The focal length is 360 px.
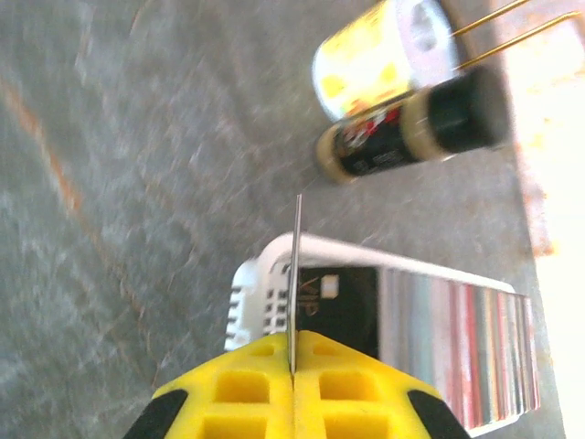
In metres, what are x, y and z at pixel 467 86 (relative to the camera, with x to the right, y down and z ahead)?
(0.079, -0.060, 0.163)

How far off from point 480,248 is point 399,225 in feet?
0.460

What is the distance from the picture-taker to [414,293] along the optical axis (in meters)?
0.189

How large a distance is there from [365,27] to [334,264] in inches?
5.62

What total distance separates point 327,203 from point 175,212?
102 mm

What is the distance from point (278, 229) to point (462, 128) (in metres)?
0.109

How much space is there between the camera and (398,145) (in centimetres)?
19.2

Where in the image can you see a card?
(345, 311)

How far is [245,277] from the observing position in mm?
170

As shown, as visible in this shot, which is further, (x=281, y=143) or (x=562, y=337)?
(x=562, y=337)

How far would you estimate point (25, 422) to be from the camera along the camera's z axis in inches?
4.97

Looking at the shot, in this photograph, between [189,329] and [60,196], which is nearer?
[60,196]

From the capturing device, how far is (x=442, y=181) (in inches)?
13.26

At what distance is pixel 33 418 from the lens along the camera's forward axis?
0.128m

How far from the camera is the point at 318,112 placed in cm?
24.2

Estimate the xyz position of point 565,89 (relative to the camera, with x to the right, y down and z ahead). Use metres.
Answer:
(0.337, -0.159, 0.443)

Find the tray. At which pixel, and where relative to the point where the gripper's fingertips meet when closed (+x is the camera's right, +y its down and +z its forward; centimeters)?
(260, 274), offset (-1.5, -1.1, 5.6)

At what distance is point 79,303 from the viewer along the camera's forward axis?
5.55 inches
